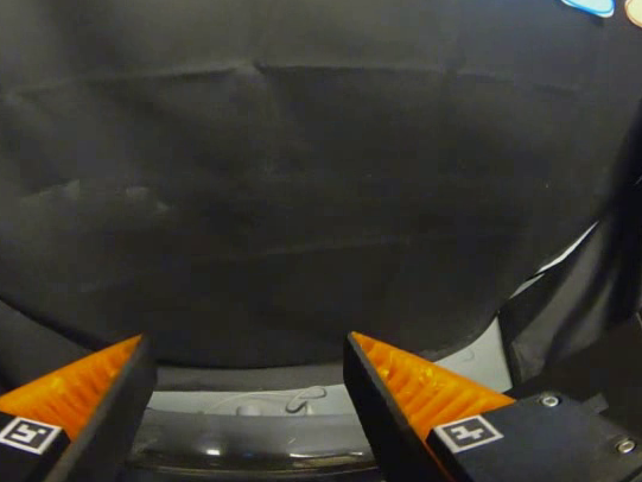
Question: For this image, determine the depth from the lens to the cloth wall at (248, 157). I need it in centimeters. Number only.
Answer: 54.8

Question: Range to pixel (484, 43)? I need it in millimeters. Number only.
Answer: 497

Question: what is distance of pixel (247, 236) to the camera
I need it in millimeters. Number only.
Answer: 643

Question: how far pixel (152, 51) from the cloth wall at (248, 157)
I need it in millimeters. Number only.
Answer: 223

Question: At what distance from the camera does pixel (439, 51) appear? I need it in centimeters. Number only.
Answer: 50.0

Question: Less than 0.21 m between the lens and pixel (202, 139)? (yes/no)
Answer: no

